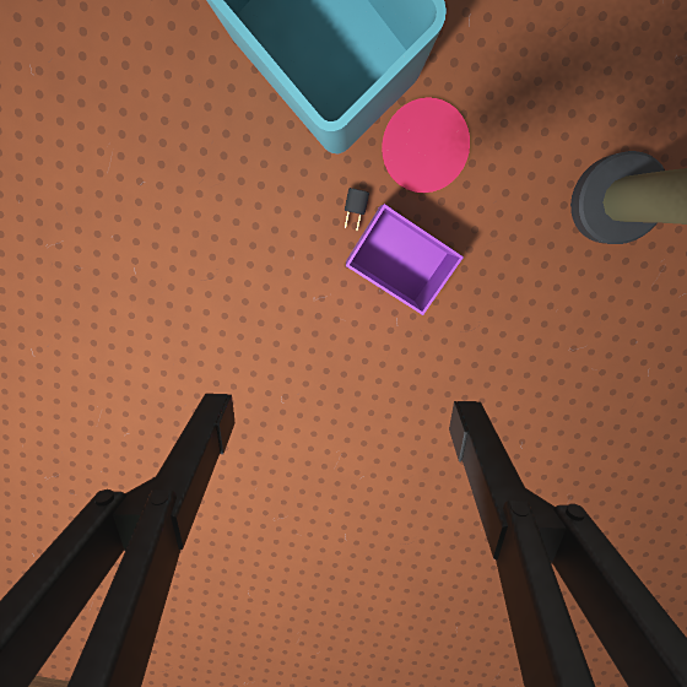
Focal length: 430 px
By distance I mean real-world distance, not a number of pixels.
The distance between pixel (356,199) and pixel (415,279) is 0.108 metres.
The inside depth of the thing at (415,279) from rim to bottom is 0.058 metres.
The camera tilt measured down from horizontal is 74°.
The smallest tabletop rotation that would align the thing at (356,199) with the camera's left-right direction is 78°.
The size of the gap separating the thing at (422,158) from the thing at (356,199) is 0.029 metres.
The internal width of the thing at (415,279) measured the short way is 0.063 metres.
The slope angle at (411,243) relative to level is 0°.
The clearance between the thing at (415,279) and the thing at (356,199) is 0.007 metres.
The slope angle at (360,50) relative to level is 0°.
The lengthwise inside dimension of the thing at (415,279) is 0.087 metres.
